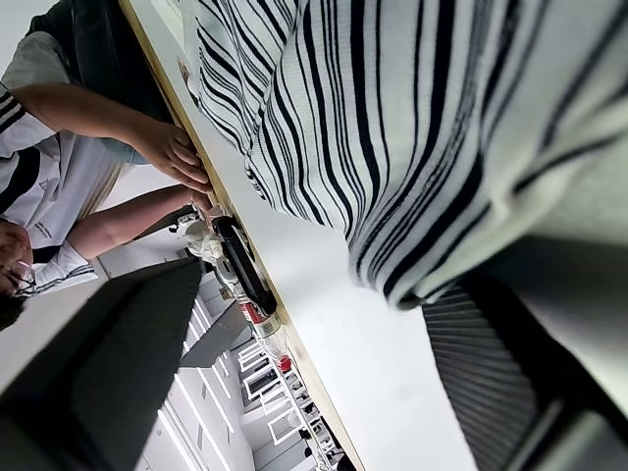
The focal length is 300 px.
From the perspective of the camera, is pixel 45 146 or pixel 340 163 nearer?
pixel 340 163

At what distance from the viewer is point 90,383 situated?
0.053 metres

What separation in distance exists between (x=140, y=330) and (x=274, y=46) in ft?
0.340

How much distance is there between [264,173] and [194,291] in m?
0.094

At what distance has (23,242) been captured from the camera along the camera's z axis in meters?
0.718

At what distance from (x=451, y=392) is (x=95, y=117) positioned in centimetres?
75.5

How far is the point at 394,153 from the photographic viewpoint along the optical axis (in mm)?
74

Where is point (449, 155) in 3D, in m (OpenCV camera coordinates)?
(0.029, -0.021, 0.064)

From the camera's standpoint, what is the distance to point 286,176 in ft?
0.468

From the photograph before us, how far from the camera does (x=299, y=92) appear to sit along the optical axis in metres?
0.099

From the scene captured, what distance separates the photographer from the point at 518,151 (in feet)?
0.174

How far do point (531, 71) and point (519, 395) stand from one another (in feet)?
0.175

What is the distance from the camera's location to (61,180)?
0.775 metres

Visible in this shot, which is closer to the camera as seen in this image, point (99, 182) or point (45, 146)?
point (45, 146)

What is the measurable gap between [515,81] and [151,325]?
0.291ft

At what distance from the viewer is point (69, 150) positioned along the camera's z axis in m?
0.769

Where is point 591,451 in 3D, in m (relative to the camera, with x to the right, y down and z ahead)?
(0.040, 0.029, 0.042)

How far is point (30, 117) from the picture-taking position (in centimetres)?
59.8

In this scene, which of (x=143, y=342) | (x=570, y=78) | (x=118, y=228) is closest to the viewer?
(x=570, y=78)

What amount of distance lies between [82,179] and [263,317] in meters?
0.674

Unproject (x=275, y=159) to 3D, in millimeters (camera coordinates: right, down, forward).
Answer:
(-19, -45, 144)

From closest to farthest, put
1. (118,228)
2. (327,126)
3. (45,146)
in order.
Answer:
(327,126) < (45,146) < (118,228)

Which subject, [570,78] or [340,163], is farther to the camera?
[340,163]
